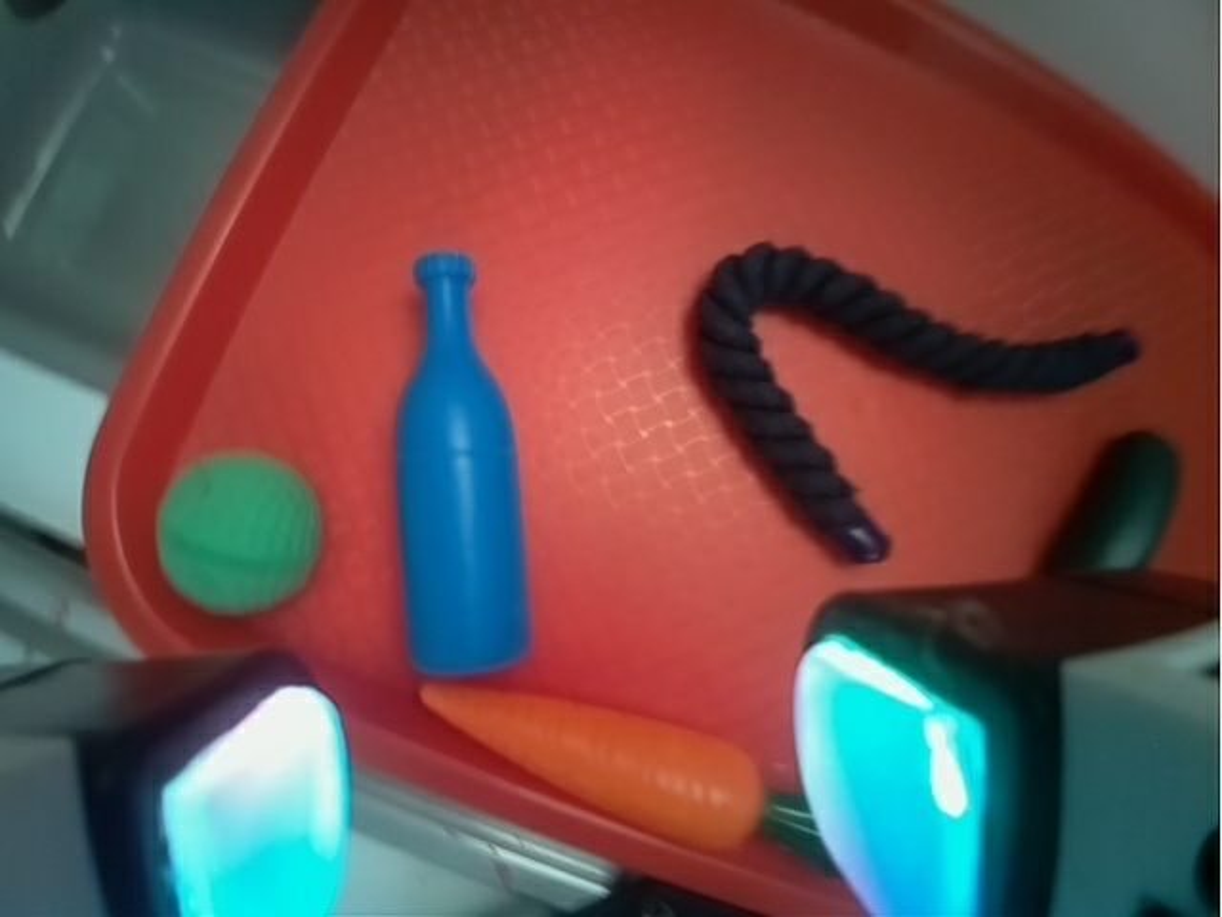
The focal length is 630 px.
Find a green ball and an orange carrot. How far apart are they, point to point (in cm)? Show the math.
Green ball: at (239, 516), depth ~ 15.5 cm
Orange carrot: at (673, 782), depth ~ 15.5 cm
Offset in the image plane ~ 12.7 cm
Depth offset = 15.5 - 15.5 = 0.0 cm
Straight-line distance = sqrt(offset in the image plane**2 + depth offset**2) = sqrt(12.7**2 + 0.0**2) = 12.7 cm
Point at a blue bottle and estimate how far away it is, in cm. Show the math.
Position in the image: (461, 505)
Edges: (440, 252), (472, 673)
Size in pixels = sqrt((472 - 440)**2 + (673 - 252)**2) = 422 px
True size ~ 10.8 cm
Distance = focal length * true size / size in pixels = 630 * 10.8 / 422 = 16.1 cm
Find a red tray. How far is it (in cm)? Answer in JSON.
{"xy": [600, 148], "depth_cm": 19.0}
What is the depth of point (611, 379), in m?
0.183
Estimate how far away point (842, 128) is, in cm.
19.8
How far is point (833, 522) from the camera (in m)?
0.175
